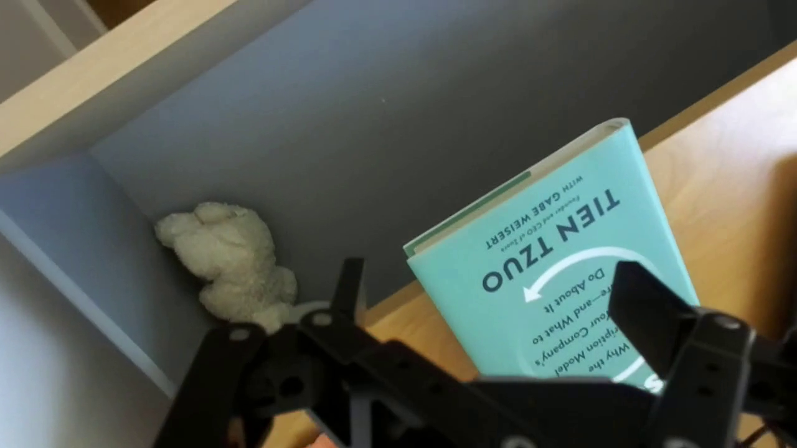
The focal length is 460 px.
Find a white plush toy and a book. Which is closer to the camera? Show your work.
White plush toy: pixel (230, 255), depth ≈ 45.0 cm
Book: pixel (460, 267), depth ≈ 28.6 cm
Compare the depths: 28.6 < 45.0
Answer: book
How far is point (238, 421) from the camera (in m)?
0.084
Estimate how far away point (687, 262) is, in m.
0.345
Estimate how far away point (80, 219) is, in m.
0.399
